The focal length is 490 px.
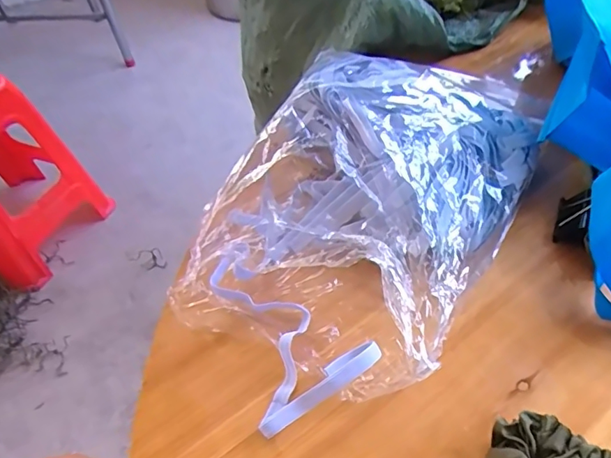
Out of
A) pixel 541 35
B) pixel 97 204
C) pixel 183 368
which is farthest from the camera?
pixel 97 204

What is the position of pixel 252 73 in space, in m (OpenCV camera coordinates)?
(-0.078, -0.237, 0.795)

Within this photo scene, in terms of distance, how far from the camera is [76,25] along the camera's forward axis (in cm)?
241.0

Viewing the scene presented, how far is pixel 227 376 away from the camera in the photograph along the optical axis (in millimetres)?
377

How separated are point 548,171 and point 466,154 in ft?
0.403

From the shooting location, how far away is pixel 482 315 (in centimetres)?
38.6

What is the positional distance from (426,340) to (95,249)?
1375 mm

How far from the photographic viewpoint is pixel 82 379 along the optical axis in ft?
4.063

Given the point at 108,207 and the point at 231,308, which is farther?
the point at 108,207

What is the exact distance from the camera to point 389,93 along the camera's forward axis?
45.5cm

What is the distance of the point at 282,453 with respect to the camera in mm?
333

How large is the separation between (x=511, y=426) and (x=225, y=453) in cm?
19.4

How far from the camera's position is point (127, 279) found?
142.8 cm

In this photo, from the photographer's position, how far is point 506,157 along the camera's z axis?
0.427m

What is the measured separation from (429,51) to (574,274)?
35.0 centimetres

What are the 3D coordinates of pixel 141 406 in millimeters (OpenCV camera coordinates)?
(-123, 134, 369)

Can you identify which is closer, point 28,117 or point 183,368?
point 183,368

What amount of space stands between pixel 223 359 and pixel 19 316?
4.000 feet

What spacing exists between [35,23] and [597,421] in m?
2.609

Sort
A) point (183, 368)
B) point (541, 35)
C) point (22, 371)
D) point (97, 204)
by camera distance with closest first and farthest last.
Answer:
point (183, 368), point (541, 35), point (22, 371), point (97, 204)

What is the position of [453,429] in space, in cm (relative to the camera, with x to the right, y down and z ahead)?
(10.5, 14.2, 33.1)

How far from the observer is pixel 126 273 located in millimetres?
1444
